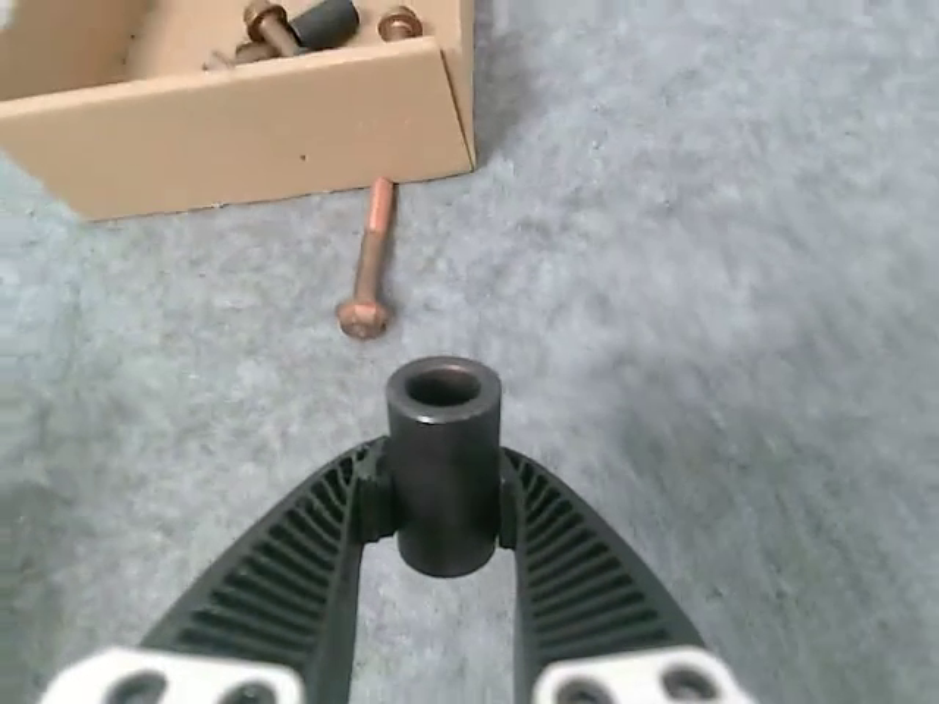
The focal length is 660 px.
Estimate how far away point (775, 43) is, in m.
0.29
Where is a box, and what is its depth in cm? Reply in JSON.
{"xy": [222, 123], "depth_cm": 25.5}
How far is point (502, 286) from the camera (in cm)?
26.0
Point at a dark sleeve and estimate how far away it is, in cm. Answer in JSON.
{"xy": [442, 456], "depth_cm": 11.3}
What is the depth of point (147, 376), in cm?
27.0
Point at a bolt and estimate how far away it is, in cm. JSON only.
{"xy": [364, 264], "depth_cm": 26.2}
